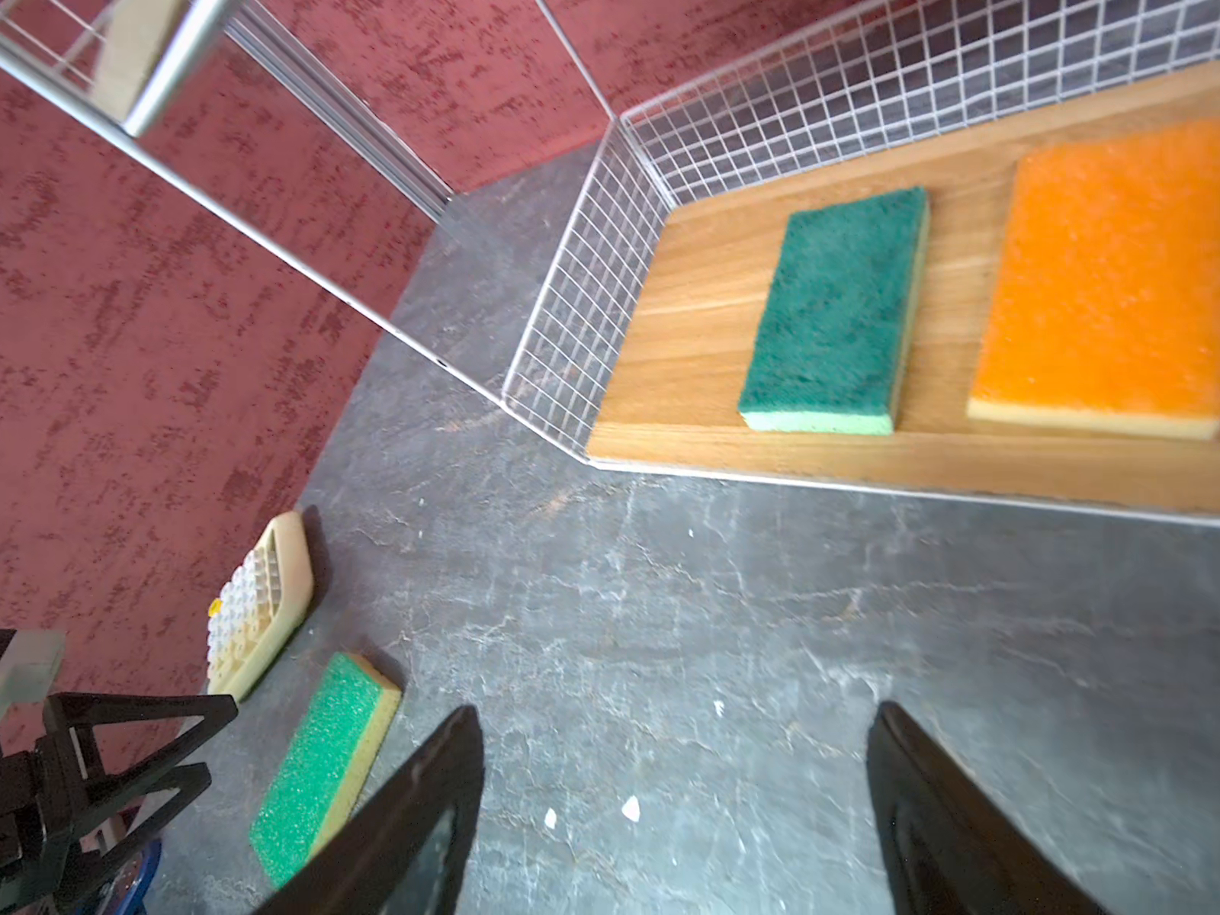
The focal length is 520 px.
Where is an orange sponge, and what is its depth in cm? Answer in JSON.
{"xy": [1105, 351], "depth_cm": 17.6}
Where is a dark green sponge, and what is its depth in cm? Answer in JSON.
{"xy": [825, 373], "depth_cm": 23.0}
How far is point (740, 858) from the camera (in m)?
0.203
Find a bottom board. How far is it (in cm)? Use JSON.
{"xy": [668, 424], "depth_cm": 29.5}
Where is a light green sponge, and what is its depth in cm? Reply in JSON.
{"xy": [316, 786], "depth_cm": 32.5}
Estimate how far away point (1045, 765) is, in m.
0.167
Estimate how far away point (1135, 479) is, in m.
0.173
